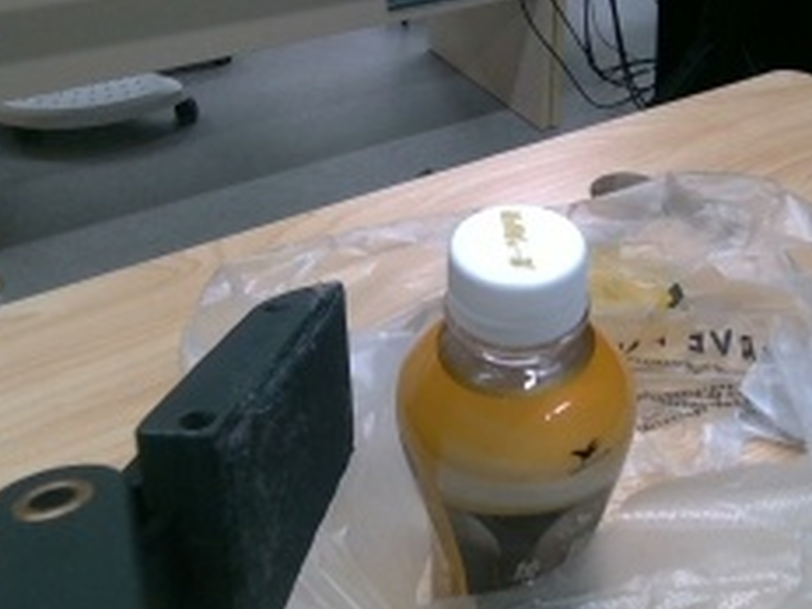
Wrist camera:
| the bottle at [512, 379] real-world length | 8.4 cm |
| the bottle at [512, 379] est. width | 5.5 cm |
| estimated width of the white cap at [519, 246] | 2.8 cm |
